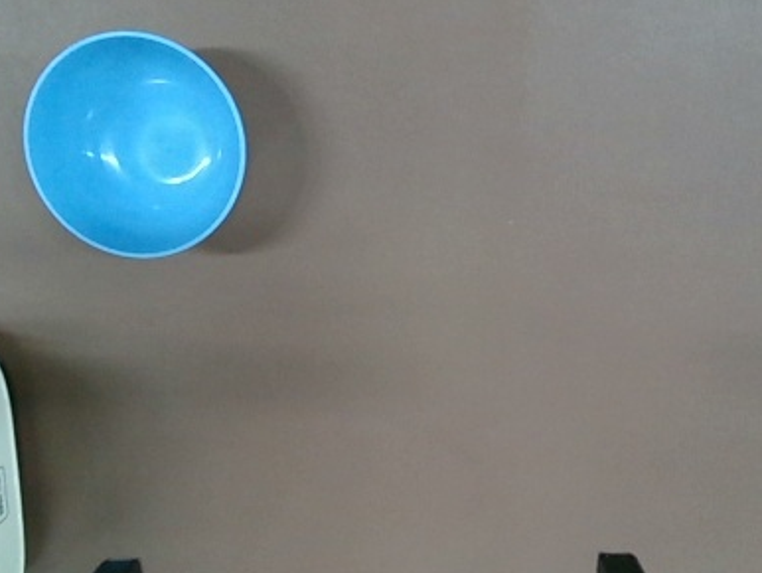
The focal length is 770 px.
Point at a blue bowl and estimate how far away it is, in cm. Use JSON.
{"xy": [133, 125], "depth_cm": 49.7}
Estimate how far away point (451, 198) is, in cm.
51.2
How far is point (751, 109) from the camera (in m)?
0.493
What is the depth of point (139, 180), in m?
0.505
